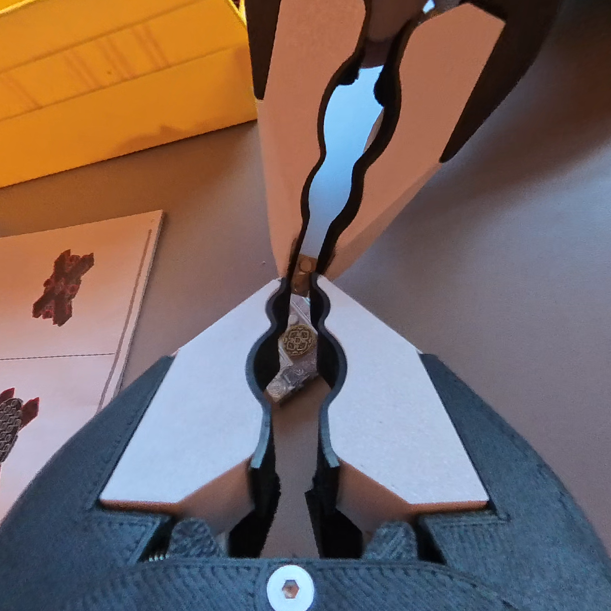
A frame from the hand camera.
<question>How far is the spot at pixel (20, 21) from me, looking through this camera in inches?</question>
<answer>8.1</answer>
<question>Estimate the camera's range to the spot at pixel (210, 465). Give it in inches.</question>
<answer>2.7</answer>
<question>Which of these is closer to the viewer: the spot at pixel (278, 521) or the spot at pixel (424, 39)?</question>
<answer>spot at pixel (424, 39)</answer>
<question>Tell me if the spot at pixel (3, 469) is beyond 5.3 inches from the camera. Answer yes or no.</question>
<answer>Yes</answer>
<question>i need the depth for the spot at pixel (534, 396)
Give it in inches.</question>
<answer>5.8</answer>
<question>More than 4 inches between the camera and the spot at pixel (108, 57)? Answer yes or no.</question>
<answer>Yes</answer>
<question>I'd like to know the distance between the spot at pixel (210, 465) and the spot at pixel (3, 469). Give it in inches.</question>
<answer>7.5</answer>
